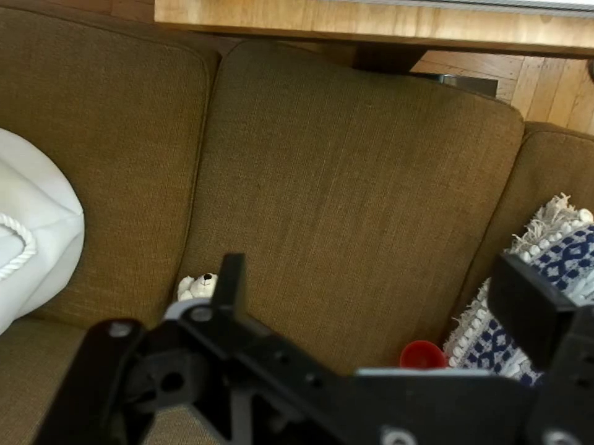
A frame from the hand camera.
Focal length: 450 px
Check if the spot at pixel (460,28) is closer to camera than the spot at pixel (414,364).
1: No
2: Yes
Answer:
2
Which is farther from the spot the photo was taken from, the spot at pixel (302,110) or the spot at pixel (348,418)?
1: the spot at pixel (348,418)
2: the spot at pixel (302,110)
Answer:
2
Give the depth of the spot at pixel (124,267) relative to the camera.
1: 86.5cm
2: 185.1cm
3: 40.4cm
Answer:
1
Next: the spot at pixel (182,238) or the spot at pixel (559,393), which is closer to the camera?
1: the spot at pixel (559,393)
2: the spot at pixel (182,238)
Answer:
1
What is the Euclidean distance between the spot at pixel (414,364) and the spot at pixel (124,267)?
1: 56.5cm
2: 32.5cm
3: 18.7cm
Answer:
1
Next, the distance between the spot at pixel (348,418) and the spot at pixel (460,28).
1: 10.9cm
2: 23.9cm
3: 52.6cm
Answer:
3
